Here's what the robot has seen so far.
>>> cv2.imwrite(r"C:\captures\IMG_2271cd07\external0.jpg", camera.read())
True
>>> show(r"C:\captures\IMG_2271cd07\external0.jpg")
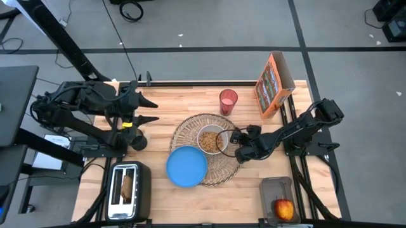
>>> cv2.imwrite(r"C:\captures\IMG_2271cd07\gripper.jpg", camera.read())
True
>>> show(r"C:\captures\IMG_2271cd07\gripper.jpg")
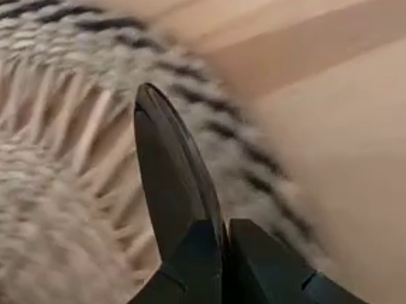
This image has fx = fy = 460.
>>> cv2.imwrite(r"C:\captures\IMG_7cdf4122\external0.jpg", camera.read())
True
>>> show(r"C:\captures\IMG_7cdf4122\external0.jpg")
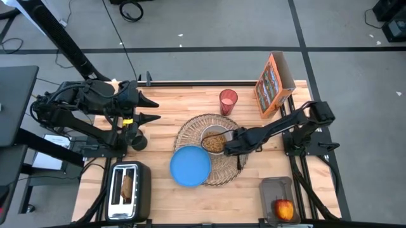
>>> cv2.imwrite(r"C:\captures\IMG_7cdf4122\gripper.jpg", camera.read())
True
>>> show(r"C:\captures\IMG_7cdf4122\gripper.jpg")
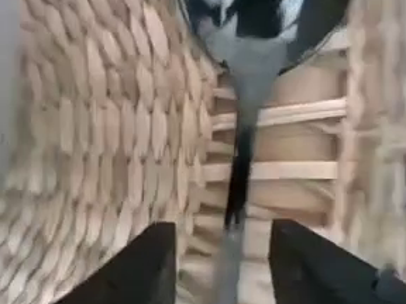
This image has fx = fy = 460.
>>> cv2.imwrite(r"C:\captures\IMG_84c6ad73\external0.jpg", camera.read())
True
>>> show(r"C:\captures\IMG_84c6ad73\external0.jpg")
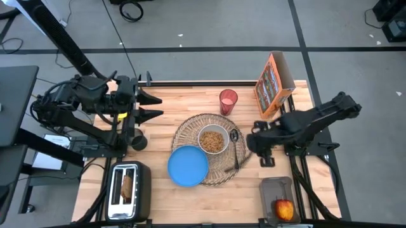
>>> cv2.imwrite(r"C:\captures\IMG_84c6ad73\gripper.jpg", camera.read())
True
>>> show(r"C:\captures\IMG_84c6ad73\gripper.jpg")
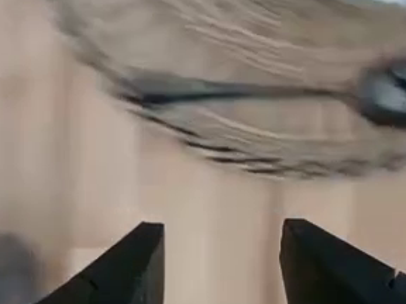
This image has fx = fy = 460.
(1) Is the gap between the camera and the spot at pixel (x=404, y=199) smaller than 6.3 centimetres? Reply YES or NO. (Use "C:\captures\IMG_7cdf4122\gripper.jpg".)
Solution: NO
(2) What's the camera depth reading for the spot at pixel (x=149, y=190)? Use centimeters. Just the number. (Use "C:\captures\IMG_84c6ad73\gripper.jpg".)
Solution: 28.8
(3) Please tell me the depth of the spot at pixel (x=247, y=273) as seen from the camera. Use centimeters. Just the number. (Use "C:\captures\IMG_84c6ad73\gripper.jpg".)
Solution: 29.4
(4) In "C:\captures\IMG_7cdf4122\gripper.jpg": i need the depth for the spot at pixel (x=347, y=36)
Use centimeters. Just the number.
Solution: 11.6
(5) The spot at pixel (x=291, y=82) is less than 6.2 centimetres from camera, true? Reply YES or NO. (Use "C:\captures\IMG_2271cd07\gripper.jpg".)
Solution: NO
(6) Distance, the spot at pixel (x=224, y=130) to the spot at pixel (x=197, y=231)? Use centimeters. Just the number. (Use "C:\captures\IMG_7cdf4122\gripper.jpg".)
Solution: 2.9
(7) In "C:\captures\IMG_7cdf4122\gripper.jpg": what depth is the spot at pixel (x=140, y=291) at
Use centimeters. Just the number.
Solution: 6.8
